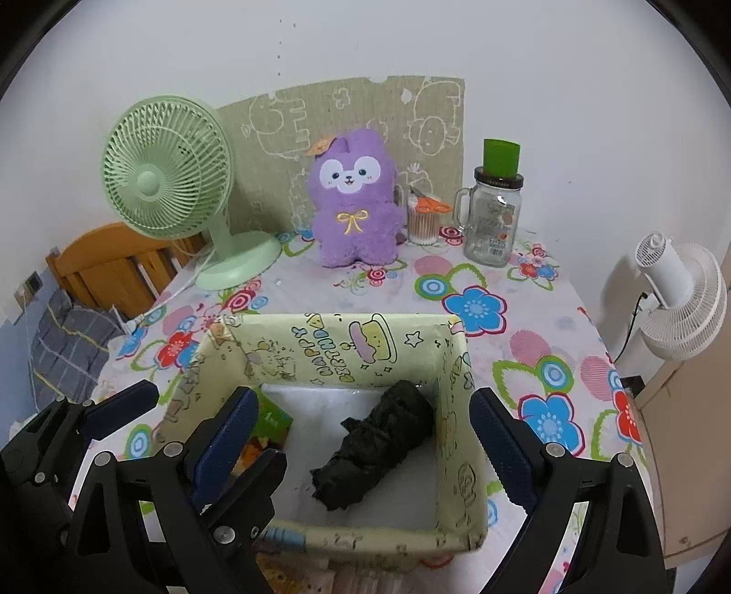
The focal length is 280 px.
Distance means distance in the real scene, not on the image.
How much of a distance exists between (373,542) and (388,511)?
97 millimetres

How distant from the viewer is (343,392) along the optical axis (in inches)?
9.77

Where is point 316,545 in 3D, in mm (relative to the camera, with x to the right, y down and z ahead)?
(-21, 103, 92)

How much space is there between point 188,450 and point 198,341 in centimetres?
31.8

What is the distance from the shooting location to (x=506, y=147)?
28.1cm

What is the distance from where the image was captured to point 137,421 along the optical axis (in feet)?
0.784

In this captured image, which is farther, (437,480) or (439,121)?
(439,121)

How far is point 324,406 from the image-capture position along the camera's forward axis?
0.796 ft

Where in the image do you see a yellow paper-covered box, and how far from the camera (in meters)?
(457, 402), 0.155 meters

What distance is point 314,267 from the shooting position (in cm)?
43.1

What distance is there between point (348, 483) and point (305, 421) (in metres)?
0.083

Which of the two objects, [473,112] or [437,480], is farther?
[473,112]

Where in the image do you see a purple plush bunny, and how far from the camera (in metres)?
(354, 201), 0.372 metres

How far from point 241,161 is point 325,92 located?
205 millimetres

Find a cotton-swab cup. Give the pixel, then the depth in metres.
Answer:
[423, 220], 0.421 metres

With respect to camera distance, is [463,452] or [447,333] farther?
[447,333]

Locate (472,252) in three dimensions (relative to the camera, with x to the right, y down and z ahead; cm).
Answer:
(16.4, -9.0, 39.4)

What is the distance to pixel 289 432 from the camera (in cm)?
22.8

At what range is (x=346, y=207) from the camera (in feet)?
1.231

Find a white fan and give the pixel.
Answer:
[681,297]

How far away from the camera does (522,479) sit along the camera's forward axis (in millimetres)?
63

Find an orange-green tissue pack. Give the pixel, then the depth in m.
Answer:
[270, 430], 0.202 m

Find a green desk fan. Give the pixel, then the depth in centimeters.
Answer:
(169,174), 24.8 centimeters
